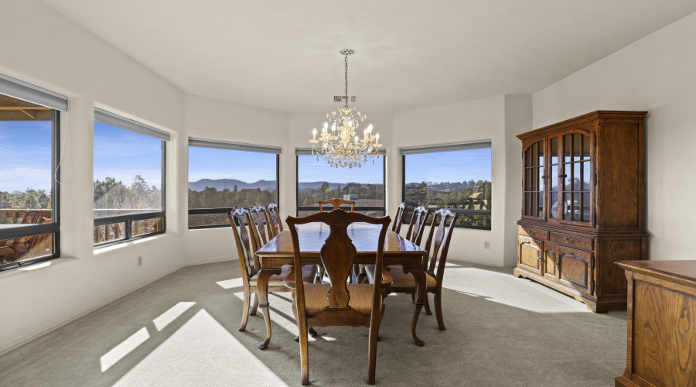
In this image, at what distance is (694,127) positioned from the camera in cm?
299

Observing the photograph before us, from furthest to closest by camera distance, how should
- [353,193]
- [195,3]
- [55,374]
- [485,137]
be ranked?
[353,193] → [485,137] → [195,3] → [55,374]

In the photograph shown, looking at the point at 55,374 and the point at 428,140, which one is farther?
the point at 428,140

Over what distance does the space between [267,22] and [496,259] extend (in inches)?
180

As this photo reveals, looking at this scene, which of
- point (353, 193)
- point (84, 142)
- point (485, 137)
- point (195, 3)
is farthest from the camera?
point (353, 193)

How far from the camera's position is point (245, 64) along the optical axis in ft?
13.2

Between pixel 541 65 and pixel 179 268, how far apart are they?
5.49 meters

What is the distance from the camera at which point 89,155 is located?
327 cm

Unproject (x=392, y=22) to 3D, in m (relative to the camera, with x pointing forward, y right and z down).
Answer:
(3.04, 0.39, -1.50)

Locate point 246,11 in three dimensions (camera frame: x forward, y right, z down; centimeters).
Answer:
(286, -84, -150)

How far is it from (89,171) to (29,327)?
4.58ft

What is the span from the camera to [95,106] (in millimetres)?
3438

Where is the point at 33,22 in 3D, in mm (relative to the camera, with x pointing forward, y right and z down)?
(2637, -2398, -1306)

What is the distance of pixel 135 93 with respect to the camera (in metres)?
3.95

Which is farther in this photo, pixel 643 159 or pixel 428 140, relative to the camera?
pixel 428 140

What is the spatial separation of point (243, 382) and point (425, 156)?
5.11 metres

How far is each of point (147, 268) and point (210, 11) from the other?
3.09 m

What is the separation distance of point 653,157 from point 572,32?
146 centimetres

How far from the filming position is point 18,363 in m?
2.24

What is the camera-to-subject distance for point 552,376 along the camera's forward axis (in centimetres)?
211

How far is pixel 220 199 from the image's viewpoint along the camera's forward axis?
580 centimetres

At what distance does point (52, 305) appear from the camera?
2.80m

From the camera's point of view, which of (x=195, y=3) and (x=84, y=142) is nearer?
(x=195, y=3)
